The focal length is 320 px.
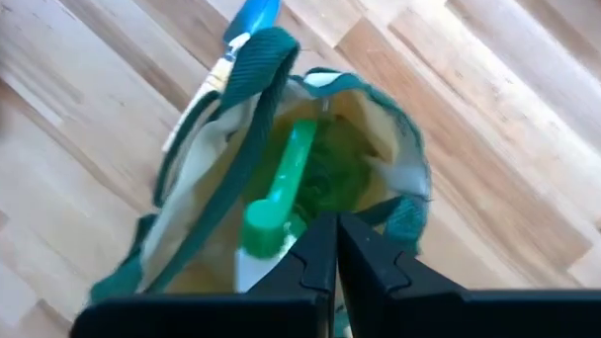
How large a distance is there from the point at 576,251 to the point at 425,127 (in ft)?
0.59

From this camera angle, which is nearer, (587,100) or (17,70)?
(587,100)

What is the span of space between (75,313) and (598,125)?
0.51 meters

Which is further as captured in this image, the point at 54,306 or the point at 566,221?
the point at 54,306

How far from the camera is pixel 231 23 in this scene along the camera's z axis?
280mm

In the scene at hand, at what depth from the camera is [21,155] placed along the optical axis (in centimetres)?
30.0

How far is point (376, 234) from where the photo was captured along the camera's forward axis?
3.30 inches

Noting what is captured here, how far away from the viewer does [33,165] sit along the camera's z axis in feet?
0.98

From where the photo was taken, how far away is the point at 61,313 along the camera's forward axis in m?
0.31

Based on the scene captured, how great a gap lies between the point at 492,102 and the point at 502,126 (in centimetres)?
2.4

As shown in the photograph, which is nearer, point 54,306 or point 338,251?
point 338,251

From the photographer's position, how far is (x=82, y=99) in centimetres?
29.3

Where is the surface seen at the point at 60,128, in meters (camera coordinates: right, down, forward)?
(-0.219, -0.037, 0.296)

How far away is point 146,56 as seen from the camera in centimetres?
28.7

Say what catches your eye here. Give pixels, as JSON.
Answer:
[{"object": "green spray bottle", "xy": [282, 191]}]

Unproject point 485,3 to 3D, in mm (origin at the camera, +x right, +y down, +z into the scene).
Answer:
(160, -143, 267)

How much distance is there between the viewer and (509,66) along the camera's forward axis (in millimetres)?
271

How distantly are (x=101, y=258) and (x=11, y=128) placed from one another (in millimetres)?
144
